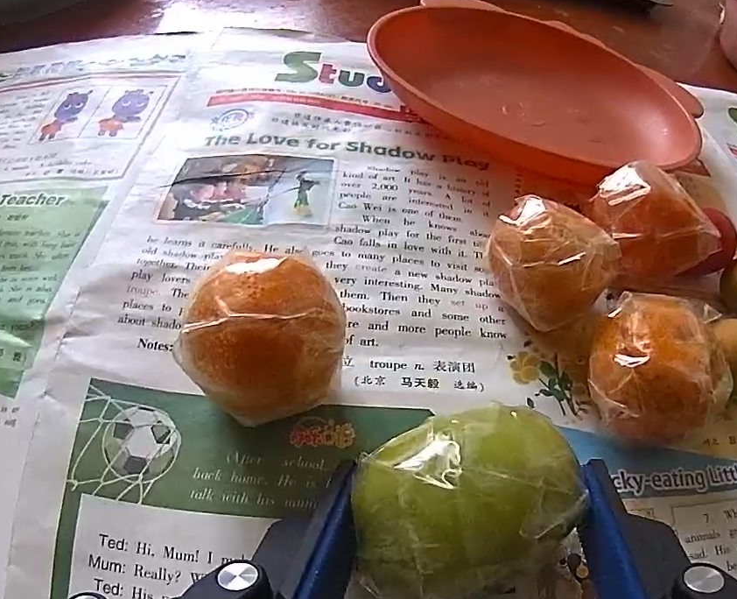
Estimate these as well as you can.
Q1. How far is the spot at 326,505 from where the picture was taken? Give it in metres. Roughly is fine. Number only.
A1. 0.10

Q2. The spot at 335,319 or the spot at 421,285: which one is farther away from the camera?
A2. spot at 421,285

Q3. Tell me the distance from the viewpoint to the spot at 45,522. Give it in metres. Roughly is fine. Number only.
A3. 0.11

